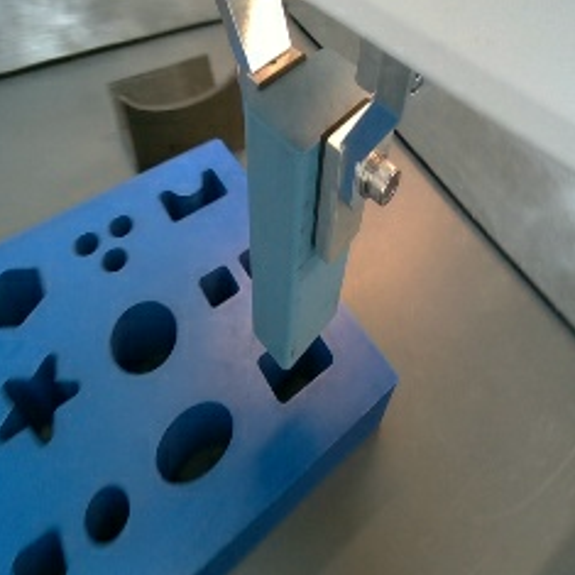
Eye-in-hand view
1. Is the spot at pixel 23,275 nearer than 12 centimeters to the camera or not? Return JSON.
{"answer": false}
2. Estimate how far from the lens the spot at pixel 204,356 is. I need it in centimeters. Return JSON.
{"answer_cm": 24.0}
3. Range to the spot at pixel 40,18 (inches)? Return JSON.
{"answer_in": 18.7}
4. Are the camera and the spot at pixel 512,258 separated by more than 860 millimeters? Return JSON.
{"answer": false}
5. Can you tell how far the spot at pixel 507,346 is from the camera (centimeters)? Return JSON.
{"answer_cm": 31.7}
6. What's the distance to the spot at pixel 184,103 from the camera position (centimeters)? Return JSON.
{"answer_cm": 36.3}
